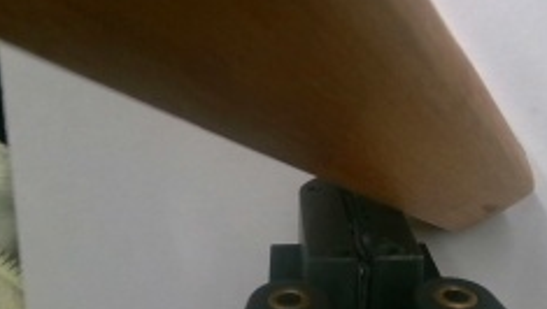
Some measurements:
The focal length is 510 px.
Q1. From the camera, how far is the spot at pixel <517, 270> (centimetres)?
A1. 11.4 cm

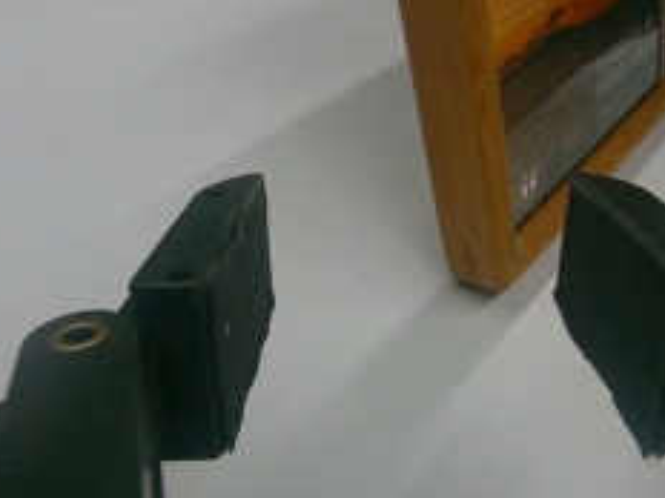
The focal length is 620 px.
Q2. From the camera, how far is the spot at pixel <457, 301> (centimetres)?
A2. 19.6 cm

